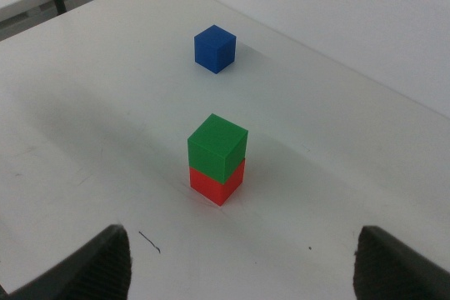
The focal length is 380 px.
Q1. If this scene were split into depth-ordered layers for compositing, would the layer for the green cube @ (217, 141) sit above the layer for the blue cube @ (216, 40)?
A1. Yes.

Q2. By the rule that equal-sized things look smaller with distance, which of two equal-sized objects at these positions would seem smallest, the green cube @ (217, 141) or the blue cube @ (216, 40)?
A2. The blue cube.

Q3. Suppose the wrist-camera picture is spun 180 degrees. Of the green cube @ (217, 141) or the blue cube @ (216, 40), which ends up closer to the image's top?
A3. The green cube.

